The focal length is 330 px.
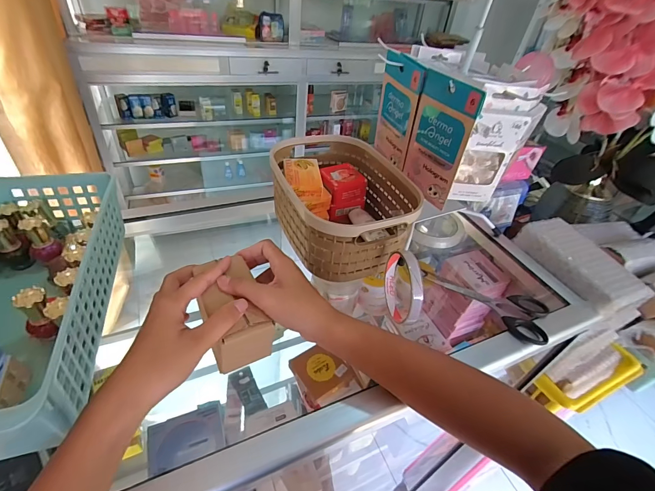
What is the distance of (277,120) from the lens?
1775 millimetres

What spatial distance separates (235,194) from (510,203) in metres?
1.57

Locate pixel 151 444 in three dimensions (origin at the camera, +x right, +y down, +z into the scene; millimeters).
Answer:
(-198, 223, 379)

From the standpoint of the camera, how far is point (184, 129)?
162.8 cm

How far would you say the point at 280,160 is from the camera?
1.625ft

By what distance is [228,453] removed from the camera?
26.50 inches

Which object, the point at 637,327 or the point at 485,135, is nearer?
the point at 485,135

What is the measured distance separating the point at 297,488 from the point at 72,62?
161.8cm

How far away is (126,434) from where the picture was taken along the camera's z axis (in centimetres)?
23.7

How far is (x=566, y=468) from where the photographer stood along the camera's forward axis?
257mm

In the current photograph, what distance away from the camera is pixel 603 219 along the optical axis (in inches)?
28.69

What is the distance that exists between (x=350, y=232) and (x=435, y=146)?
0.14m

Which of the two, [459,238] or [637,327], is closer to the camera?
[459,238]

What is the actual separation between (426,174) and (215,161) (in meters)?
1.58

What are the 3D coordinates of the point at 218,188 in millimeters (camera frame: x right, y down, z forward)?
(-608, -322, 1861)

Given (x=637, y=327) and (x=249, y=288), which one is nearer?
(x=249, y=288)

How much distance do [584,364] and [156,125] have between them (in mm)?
1784

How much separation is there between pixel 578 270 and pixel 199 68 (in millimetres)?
1590

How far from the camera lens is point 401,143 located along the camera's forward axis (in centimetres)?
43.3

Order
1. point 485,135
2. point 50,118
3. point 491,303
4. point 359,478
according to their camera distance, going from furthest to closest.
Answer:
1. point 359,478
2. point 50,118
3. point 491,303
4. point 485,135

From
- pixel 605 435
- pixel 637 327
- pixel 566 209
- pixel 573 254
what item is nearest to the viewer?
pixel 573 254

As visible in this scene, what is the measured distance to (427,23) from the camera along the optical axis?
208.6 cm

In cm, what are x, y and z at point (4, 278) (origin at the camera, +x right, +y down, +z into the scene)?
(-35.9, 3.6, 37.2)
